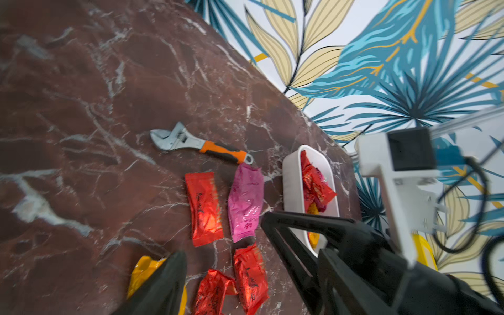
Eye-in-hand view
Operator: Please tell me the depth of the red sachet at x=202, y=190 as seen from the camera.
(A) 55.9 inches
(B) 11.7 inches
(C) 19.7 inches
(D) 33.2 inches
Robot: (B)
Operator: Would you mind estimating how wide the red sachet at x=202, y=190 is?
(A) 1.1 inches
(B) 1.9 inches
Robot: (B)
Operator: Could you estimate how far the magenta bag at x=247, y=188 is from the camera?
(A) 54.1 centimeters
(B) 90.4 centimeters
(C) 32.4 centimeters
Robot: (C)
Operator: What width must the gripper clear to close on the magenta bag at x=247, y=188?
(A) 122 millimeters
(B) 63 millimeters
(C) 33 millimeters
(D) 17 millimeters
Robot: (B)
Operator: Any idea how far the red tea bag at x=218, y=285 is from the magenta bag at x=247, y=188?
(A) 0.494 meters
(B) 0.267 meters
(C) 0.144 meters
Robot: (C)
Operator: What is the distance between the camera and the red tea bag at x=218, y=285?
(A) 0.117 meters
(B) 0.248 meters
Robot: (B)
